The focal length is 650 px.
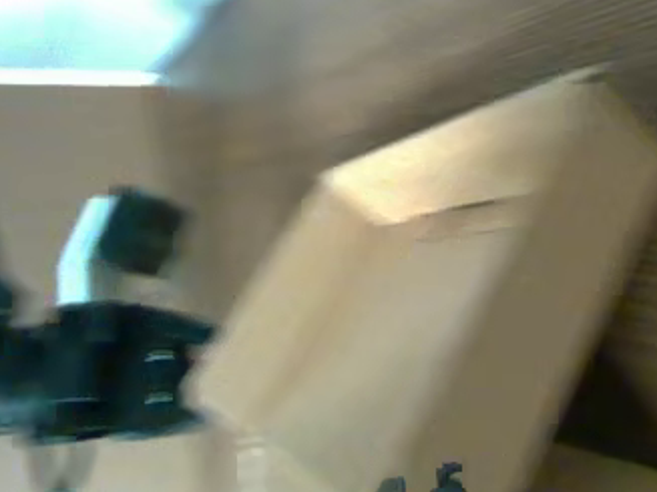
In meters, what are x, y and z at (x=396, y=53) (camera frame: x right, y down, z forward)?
(0.035, -0.095, 0.323)

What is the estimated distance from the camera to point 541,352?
6.29 inches

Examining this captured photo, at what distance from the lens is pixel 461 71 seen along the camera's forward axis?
0.28 meters

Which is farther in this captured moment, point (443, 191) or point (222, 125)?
point (222, 125)

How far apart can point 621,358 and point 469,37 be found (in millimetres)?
146

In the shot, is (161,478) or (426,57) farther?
(161,478)

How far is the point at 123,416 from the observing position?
1.084ft

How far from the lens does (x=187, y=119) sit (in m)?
0.67

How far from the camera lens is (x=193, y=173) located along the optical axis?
673 mm

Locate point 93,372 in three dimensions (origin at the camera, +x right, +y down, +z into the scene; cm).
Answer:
(-11.0, 6.1, 32.8)

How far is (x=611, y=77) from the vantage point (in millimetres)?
208

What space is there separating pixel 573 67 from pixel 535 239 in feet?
0.30

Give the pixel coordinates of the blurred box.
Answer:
[451,292]

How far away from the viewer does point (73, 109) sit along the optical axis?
0.82 m

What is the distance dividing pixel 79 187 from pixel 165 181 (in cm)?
10.9

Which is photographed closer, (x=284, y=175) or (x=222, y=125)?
(x=284, y=175)

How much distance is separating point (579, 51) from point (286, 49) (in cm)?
25.8

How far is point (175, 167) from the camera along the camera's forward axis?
735mm
